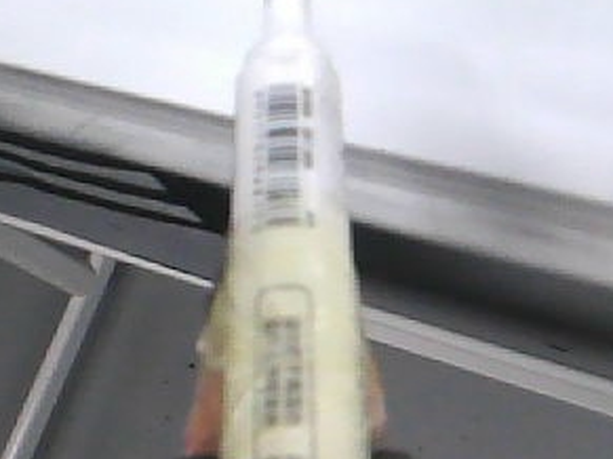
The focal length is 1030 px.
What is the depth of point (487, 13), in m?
0.20
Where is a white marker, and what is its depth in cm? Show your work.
Location: (293, 434)
Edges: (227, 373), (366, 371)
Apparent size = √((366 − 227)² + (373 − 371)²) = 139 px
True size ≈ 1.5 cm
Distance = focal length × true size / apparent size = 1030 × 1.5 / 139 = 11.1 cm
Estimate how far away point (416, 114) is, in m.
0.23
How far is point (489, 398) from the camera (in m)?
1.05
